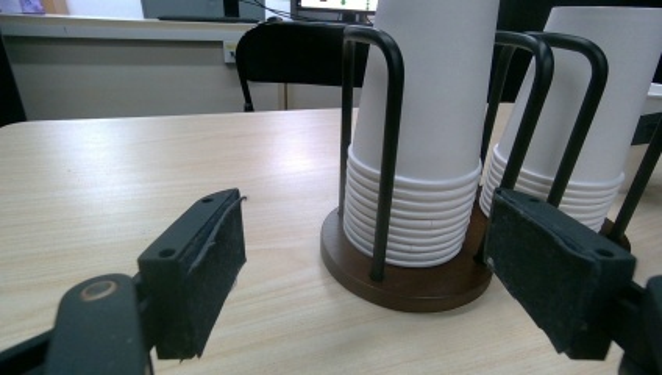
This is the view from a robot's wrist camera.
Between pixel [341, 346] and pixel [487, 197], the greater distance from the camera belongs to pixel [487, 197].
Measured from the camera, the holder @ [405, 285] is 18 centimeters away.
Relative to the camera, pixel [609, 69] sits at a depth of 17 centimeters.
